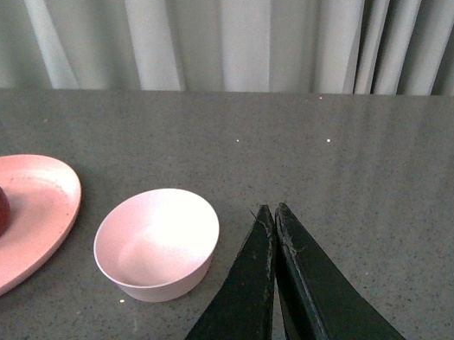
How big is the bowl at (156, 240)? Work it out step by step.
Actual span ~ 12.3 cm
Edge pixels: (119, 287), (198, 196)
Apparent span = sqrt((198 - 119)**2 + (287 - 196)**2) = 121 px
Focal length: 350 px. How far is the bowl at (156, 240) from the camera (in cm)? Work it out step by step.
Distance from the camera = focal length * actual span / apparent span = 350 * 12.3 / 121 = 35.6 cm
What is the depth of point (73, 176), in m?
0.44
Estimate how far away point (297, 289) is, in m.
0.07
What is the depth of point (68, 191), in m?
0.43
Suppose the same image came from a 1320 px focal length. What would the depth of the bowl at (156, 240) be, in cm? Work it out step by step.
Distance from the camera = focal length * actual span / apparent span = 1320 * 12.3 / 121 = 134.2 cm
